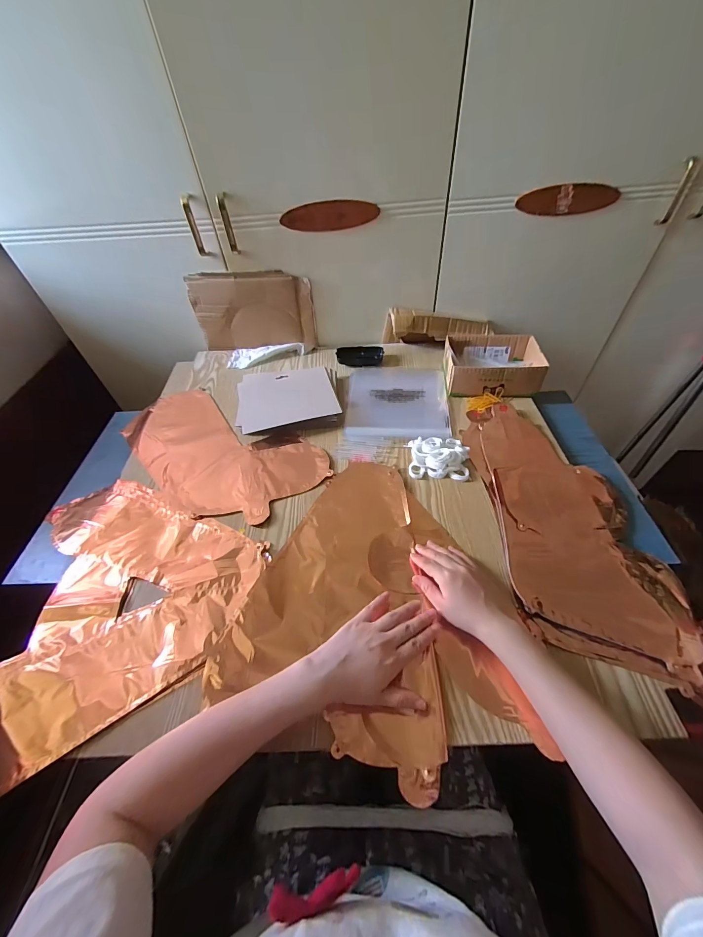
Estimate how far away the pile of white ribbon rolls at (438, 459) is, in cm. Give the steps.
Edges: (407, 470), (468, 470)
Actual size ≈ 10.8 cm
Size in pixels = 468 - 407 = 61 px
Focal length ≈ 350 px
Depth = focal length · actual size / size in pixels = 350 · 10.8 / 61 = 62.0 cm
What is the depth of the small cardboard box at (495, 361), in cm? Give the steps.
Edges: (443, 365), (548, 365)
Actual size ≈ 22.0 cm
Size in pixels = 548 - 443 = 105 px
Depth = focal length · actual size / size in pixels = 350 · 22.0 / 105 = 73.3 cm
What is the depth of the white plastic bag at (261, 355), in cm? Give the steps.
Edges: (227, 361), (304, 352)
Actual size ≈ 19.0 cm
Size in pixels = √((304 - 227)² + (361 - 352)²) = 78 px
Depth = focal length · actual size / size in pixels = 350 · 19.0 / 78 = 85.3 cm
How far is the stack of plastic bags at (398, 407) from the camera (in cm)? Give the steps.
Edges: (347, 400), (448, 406)
Actual size ≈ 21.1 cm
Size in pixels = √((448 - 347)² + (406 - 400)²) = 101 px
Depth = focal length · actual size / size in pixels = 350 · 21.1 / 101 = 73.1 cm
